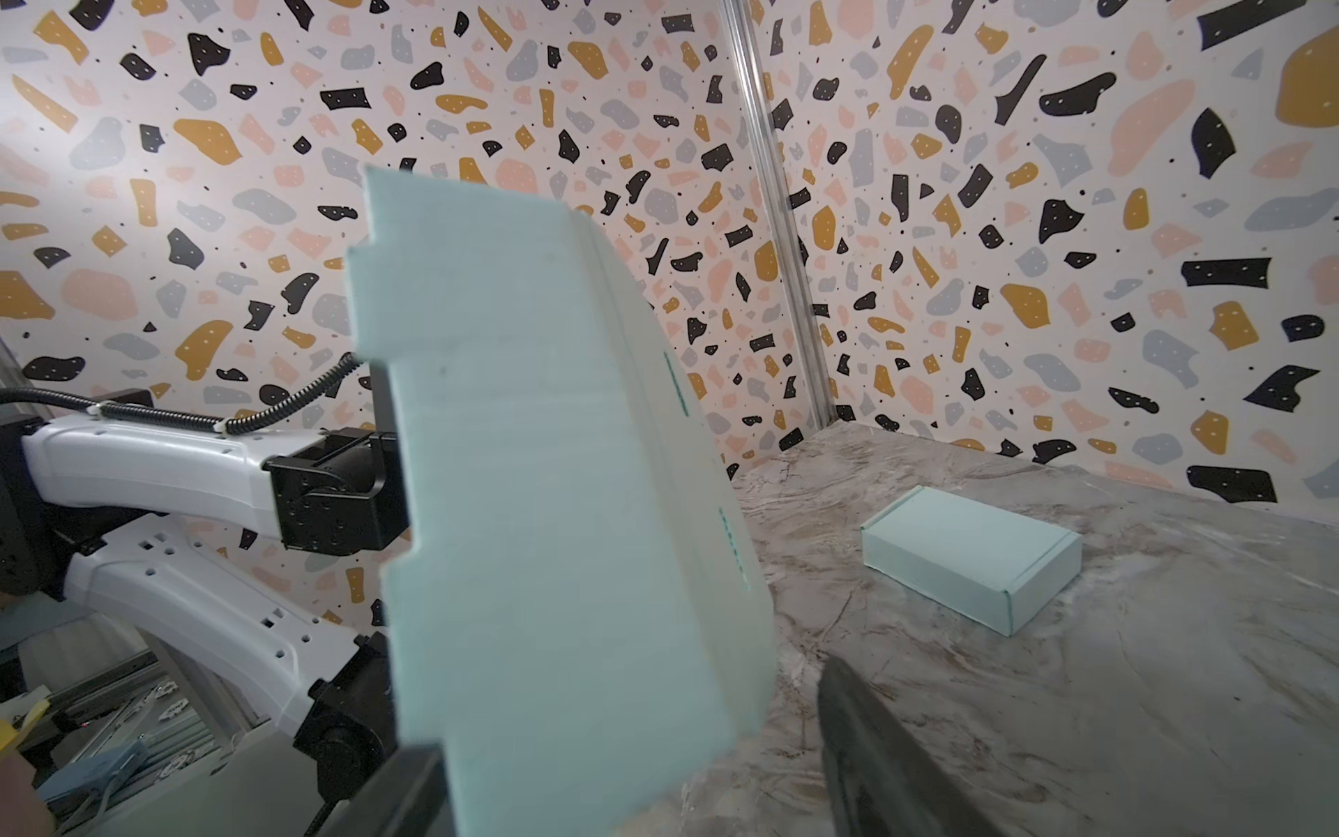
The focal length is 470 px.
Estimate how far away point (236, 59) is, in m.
0.57
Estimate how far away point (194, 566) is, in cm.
36.8
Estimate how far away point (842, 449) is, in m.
0.78
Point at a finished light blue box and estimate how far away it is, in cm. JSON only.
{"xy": [992, 562], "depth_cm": 41.3}
